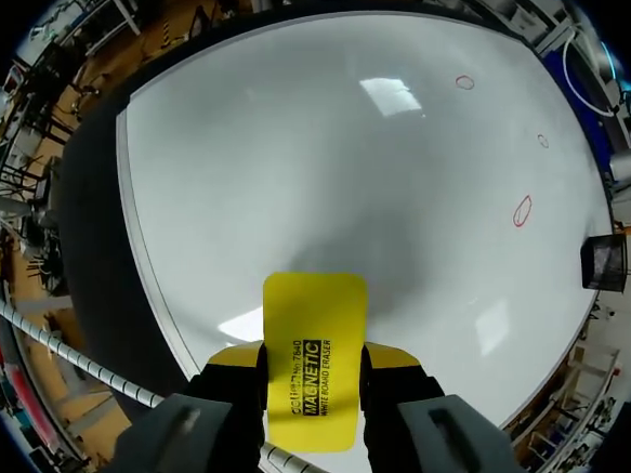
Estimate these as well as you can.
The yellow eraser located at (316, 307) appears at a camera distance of 9.4 centimeters.
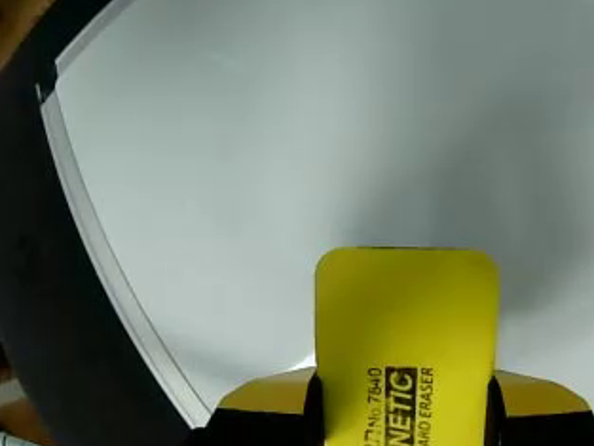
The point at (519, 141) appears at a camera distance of 14.2 centimeters.
